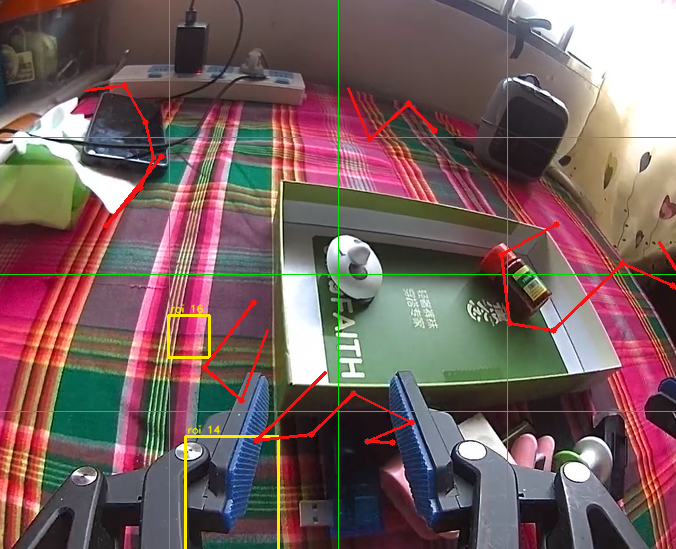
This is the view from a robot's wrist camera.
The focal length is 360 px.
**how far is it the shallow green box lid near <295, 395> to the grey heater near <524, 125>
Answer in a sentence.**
The distance from the shallow green box lid near <295, 395> to the grey heater near <524, 125> is 17.5 inches.

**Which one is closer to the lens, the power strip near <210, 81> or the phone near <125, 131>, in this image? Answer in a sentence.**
Out of the power strip near <210, 81> and the phone near <125, 131>, closest to the camera is the phone.

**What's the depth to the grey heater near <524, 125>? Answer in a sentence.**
The camera sees the grey heater near <524, 125> at a depth of 15.8 inches.

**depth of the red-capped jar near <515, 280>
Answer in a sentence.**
In camera coordinates, the red-capped jar near <515, 280> has a depth of 9.6 inches.

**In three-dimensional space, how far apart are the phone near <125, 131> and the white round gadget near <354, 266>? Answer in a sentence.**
Going straight from the phone near <125, 131> to the white round gadget near <354, 266> covers 9.3 inches.

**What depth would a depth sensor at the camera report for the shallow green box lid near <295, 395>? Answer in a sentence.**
The shallow green box lid near <295, 395> is at a depth of 5.6 inches.

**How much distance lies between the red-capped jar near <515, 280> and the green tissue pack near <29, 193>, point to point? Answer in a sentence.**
Measured point to point, the red-capped jar near <515, 280> and the green tissue pack near <29, 193> are 13.6 inches apart.

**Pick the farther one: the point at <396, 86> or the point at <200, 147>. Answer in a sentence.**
Checking the point at <396, 86> against the point at <200, 147>, the farther from the camera turns out to be the point at <396, 86>.

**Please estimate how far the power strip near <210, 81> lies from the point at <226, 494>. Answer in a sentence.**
The distance from the power strip near <210, 81> to the point at <226, 494> is 17.2 inches.

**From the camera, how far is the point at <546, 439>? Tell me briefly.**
The point at <546, 439> is at a depth of 6.3 inches.

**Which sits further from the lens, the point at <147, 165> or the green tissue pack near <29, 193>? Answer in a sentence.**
Between the green tissue pack near <29, 193> and the point at <147, 165>, the greater distance from the camera belongs to the point at <147, 165>.

